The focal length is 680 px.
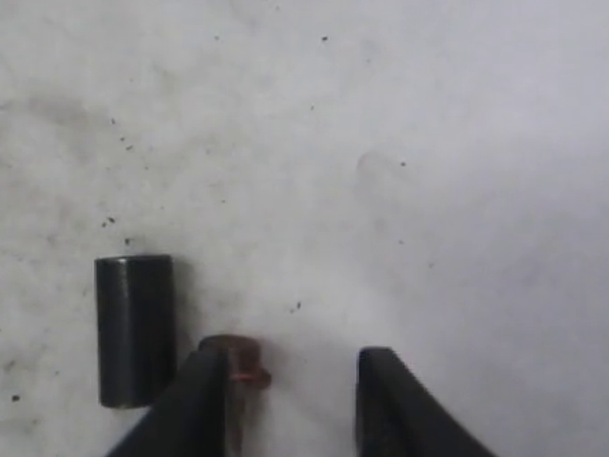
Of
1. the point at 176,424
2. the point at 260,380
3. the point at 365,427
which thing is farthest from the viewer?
the point at 260,380

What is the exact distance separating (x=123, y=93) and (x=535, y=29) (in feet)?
0.343

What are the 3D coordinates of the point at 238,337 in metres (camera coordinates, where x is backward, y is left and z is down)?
(-0.167, 0.016, 0.027)

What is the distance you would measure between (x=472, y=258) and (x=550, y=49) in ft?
0.183

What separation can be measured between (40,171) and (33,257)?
22 mm

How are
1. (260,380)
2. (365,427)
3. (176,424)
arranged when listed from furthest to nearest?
(260,380) → (365,427) → (176,424)

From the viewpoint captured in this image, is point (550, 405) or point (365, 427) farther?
point (550, 405)

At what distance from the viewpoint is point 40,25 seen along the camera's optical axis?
0.563 feet

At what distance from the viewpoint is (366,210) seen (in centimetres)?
16.9

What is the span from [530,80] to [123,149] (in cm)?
10.3

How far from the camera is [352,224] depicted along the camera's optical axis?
0.169m

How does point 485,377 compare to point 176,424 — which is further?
point 485,377

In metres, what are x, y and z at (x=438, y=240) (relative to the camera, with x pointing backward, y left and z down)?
(-0.169, -0.033, 0.003)

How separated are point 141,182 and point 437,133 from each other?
0.075 m

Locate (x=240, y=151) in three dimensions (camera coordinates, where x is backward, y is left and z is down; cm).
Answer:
(-17.0, 1.6, -2.0)

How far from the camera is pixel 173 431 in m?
0.087

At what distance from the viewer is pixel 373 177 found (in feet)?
0.556

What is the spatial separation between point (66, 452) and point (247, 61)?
0.352 ft

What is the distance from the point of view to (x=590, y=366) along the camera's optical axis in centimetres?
16.8

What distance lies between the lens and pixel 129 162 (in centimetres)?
17.1

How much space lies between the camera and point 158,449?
8.3cm

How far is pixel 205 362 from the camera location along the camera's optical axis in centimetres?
10.9
